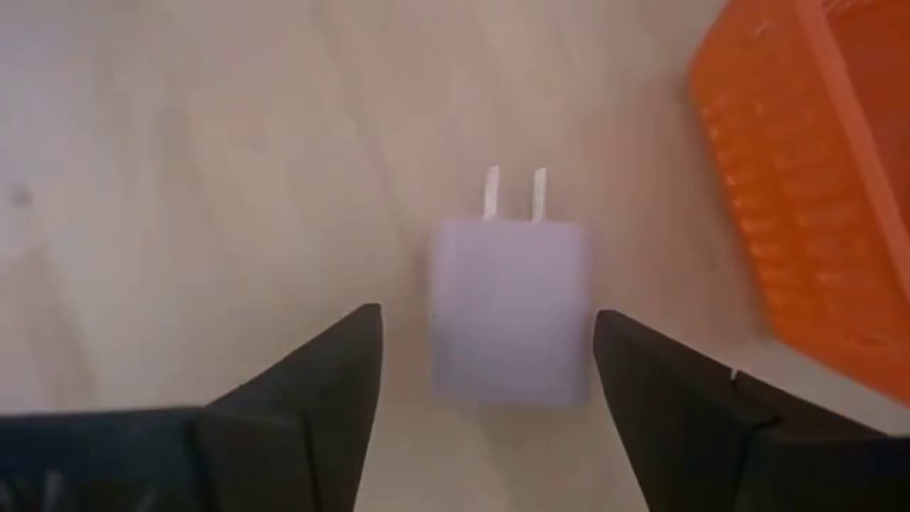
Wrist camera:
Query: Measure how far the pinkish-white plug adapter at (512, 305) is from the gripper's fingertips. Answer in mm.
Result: Distance is 8 millimetres.
